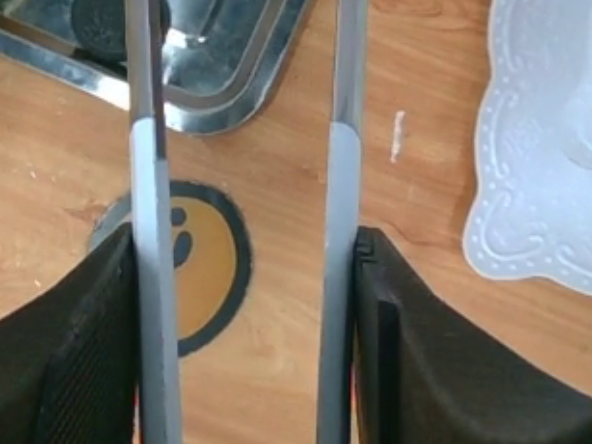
Q1. I'd like the distance from the camera to pixel <477, 41>.
A1. 41.5 cm

Q2. the camera and pixel <45, 388> more than 18 cm apart? (yes/no)
A2. No

Q3. How far is pixel <496, 47> from me, looking through this camera?
A3. 39.5 cm

